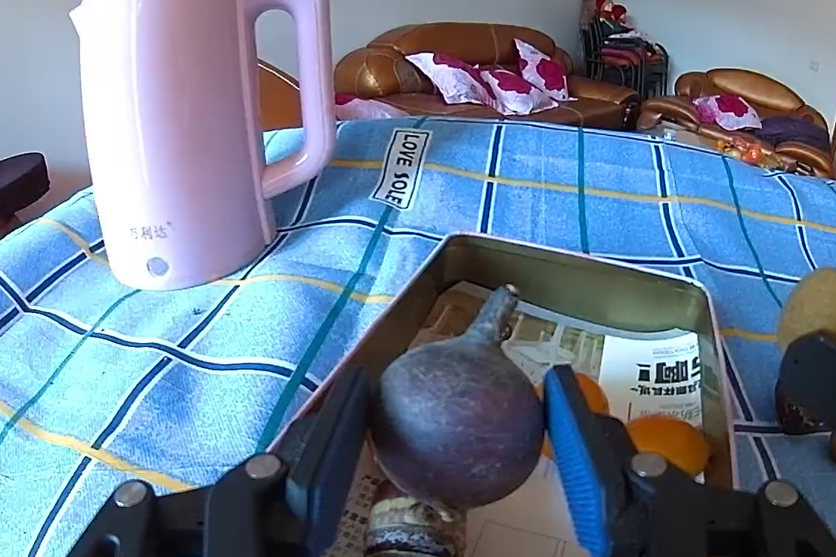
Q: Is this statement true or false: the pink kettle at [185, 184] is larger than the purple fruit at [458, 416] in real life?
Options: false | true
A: true
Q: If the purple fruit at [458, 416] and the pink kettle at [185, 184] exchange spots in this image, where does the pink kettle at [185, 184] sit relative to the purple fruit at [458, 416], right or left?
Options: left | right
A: right
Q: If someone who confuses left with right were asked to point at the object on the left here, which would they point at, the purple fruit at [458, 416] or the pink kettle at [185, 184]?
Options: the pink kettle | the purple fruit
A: the purple fruit
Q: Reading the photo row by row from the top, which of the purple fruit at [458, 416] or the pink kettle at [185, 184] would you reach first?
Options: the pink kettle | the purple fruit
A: the pink kettle
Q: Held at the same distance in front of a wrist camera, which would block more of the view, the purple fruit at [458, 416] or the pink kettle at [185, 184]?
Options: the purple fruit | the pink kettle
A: the pink kettle
